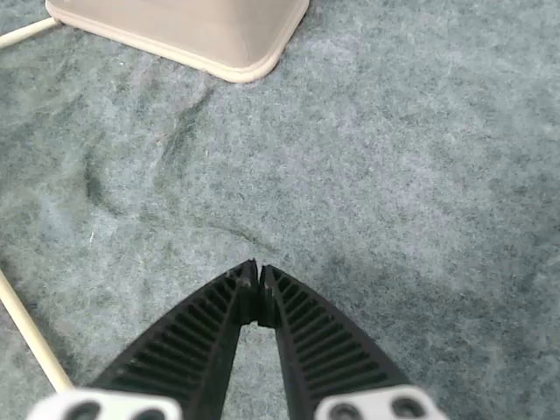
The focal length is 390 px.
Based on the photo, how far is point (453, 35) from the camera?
7.67 inches

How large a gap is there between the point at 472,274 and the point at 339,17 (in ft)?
0.466

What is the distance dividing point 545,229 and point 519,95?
0.064m

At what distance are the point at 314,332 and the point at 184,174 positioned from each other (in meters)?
0.112

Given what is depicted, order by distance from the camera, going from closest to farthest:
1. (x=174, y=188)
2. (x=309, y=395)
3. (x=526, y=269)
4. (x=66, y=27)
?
(x=309, y=395) < (x=526, y=269) < (x=174, y=188) < (x=66, y=27)

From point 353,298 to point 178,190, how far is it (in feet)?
0.298

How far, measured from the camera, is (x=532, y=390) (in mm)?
140

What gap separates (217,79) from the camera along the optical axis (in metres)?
0.198

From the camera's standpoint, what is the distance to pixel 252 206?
0.175m

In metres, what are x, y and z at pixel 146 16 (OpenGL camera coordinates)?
(-0.066, 0.090, -0.184)

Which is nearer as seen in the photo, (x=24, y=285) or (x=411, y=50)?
(x=24, y=285)

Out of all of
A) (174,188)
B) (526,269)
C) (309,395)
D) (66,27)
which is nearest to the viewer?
(309,395)

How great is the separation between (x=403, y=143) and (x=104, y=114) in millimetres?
146

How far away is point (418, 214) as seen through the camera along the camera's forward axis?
16.7cm

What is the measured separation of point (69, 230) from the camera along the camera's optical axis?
6.99 inches

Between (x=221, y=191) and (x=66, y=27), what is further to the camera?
(x=66, y=27)

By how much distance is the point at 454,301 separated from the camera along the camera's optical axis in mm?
154

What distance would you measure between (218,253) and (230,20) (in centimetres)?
9.8

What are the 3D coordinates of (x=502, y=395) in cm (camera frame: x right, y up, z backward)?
(7.6, -6.6, -14.1)

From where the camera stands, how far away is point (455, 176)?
0.172 m

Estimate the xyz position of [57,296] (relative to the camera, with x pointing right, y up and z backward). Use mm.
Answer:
(-98, -36, -168)

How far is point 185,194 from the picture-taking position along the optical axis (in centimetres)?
17.9
